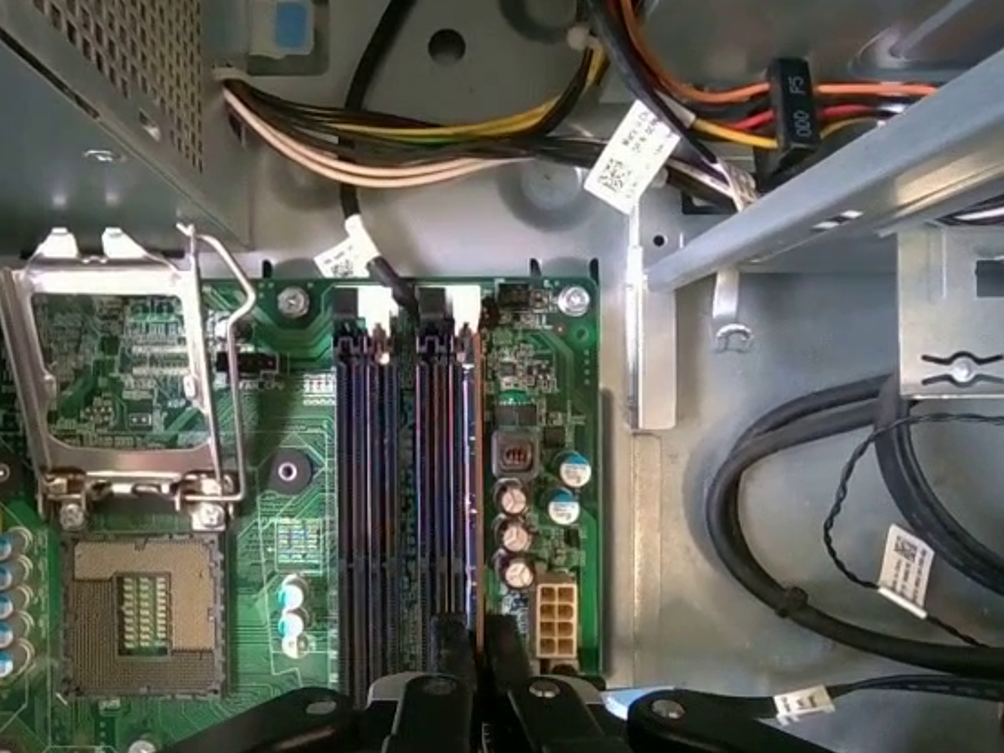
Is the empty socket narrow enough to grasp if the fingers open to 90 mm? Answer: yes
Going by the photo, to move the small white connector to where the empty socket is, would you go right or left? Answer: left
